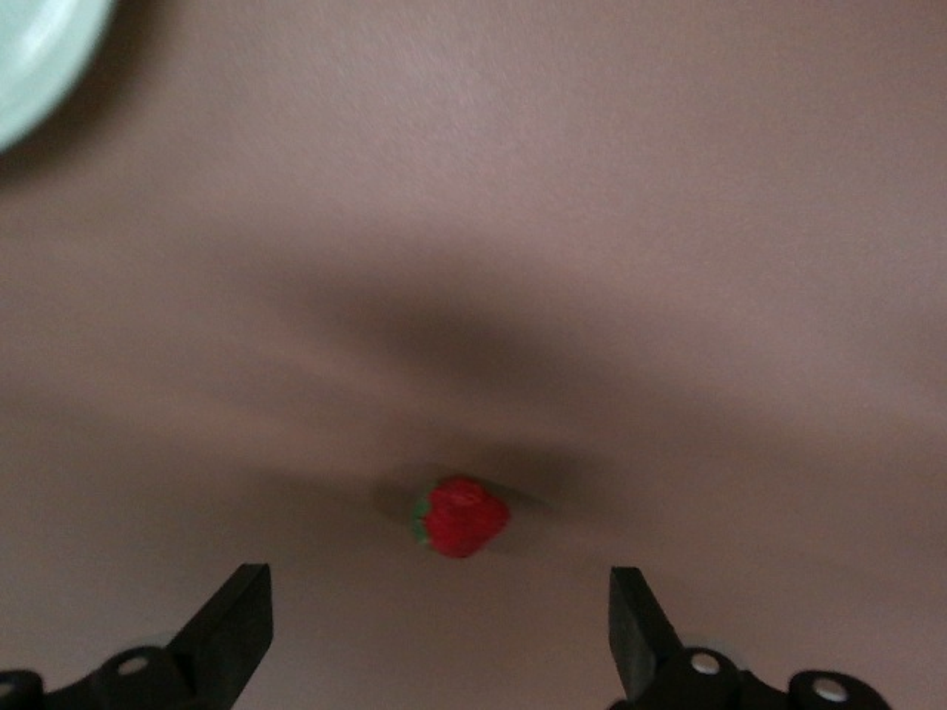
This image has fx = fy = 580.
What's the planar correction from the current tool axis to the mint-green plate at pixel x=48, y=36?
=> left 11.8 cm, up 15.8 cm
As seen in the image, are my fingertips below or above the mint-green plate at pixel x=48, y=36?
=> below
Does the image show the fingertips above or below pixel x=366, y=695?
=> above
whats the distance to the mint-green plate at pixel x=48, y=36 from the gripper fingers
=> 19.8 cm
